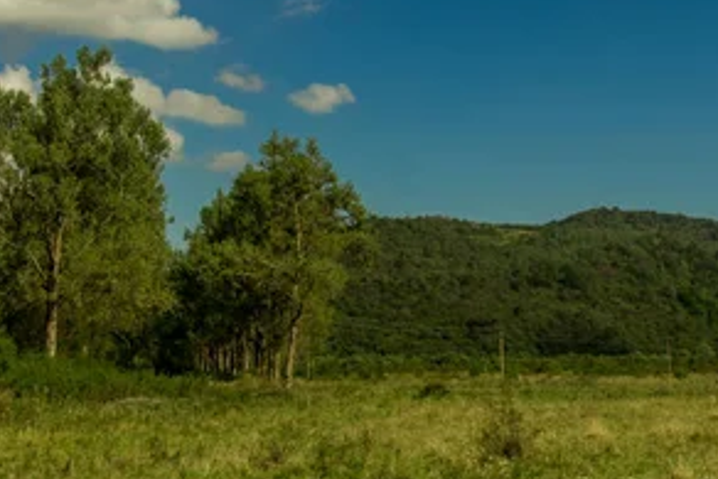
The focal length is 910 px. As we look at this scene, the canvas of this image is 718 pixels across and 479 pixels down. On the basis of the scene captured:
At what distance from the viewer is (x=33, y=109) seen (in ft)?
149

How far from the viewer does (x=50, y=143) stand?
149 feet

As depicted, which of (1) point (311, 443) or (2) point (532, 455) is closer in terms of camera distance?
(2) point (532, 455)

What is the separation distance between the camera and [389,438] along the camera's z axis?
70.5 ft

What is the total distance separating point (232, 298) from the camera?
2205 inches

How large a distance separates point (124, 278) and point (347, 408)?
16872mm

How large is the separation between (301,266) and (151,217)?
8.16 m

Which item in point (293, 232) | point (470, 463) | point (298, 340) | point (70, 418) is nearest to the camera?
point (470, 463)

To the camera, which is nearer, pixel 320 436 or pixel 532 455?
pixel 532 455

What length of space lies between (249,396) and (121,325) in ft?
40.6

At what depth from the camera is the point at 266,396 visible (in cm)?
3985

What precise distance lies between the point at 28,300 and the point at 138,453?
26561 mm

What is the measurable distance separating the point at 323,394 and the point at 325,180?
13.5 m

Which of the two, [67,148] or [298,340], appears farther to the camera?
[298,340]

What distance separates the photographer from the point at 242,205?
54.3 m

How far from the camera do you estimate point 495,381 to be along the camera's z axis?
56.3 metres

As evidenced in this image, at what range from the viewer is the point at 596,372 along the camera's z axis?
75157 mm

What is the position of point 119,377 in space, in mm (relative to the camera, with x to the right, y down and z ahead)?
(-10099, 5846, 41515)

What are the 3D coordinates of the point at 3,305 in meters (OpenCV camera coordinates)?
(-16.31, 3.00, 45.62)

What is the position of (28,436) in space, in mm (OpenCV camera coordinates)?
(-7993, 4787, 24182)

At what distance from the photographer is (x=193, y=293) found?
205 feet

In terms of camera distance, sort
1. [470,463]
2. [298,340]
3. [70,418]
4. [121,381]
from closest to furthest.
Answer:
1. [470,463]
2. [70,418]
3. [121,381]
4. [298,340]

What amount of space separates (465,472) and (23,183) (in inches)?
1323
